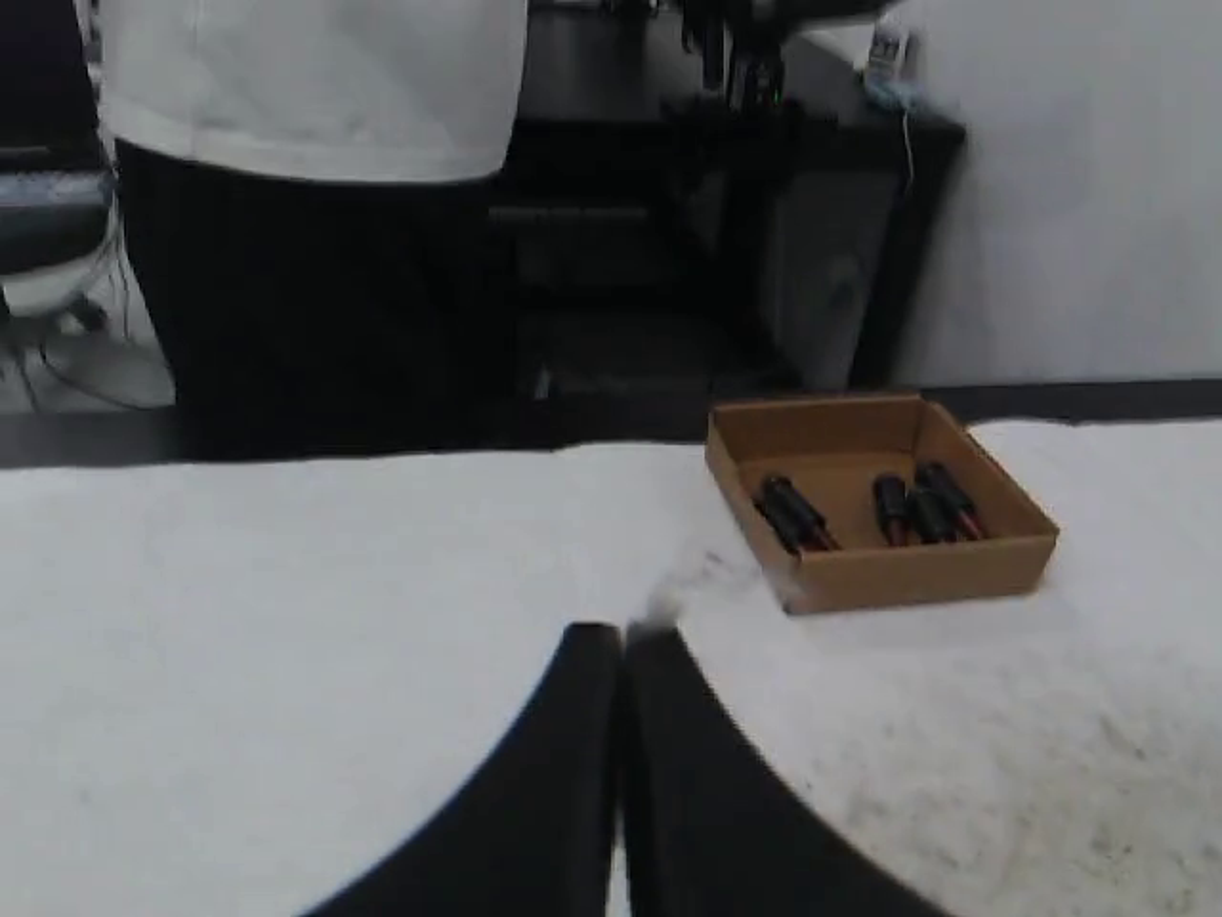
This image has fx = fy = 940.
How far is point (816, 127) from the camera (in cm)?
125.9
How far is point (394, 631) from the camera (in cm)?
45.2
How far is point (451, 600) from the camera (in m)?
0.471
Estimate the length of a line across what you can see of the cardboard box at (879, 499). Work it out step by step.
True size ~ 16.5 cm
Opposite edges: (734, 511), (1021, 489)
Apparent size = sqrt((1021 - 734)**2 + (511 - 489)**2) = 288 px
